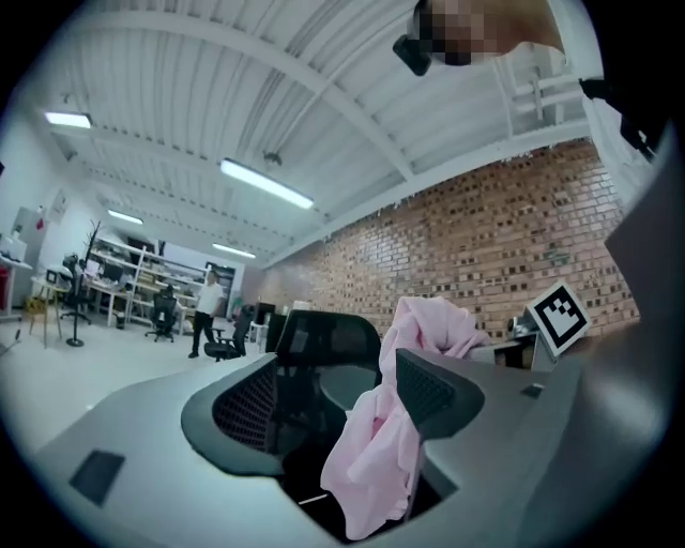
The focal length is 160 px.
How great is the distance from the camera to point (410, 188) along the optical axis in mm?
1655

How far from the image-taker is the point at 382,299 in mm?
1615

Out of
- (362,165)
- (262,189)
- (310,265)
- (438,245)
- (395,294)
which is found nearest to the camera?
(438,245)

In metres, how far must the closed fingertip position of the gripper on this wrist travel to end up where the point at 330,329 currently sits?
0.399

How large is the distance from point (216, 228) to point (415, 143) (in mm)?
4580

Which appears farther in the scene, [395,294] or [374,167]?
[374,167]

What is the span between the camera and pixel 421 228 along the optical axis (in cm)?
146.4

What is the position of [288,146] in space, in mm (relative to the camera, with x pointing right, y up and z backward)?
(-606, 1484, -1588)

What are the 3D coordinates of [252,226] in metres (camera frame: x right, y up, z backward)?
(-2.103, 1.071, -3.534)

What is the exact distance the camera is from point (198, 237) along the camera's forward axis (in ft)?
12.169

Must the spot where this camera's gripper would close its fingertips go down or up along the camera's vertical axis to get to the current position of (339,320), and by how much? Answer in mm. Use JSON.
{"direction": "down", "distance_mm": 113}

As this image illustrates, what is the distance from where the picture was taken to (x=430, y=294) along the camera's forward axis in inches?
49.29

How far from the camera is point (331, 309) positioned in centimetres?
219.0

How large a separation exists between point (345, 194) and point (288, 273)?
2227mm

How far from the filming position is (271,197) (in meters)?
2.528

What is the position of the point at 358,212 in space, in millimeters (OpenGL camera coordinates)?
(270, 860, -2282)

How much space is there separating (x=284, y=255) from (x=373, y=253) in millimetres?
2939

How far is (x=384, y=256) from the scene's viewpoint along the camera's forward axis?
5.674 feet

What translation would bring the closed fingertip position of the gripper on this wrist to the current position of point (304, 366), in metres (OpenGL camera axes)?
(-0.108, -0.219, -0.304)

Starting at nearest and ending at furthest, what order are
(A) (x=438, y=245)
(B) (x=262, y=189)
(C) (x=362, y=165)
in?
(A) (x=438, y=245) → (C) (x=362, y=165) → (B) (x=262, y=189)

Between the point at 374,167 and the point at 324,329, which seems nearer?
the point at 324,329

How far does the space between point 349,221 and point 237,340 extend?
2.503 meters

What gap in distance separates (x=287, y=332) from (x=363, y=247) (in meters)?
1.740

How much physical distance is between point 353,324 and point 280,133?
2.056m

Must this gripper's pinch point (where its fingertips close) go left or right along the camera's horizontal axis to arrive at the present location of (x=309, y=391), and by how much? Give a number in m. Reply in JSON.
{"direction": "left", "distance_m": 0.094}

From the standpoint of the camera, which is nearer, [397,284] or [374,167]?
[397,284]

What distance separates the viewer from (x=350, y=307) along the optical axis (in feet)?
6.318
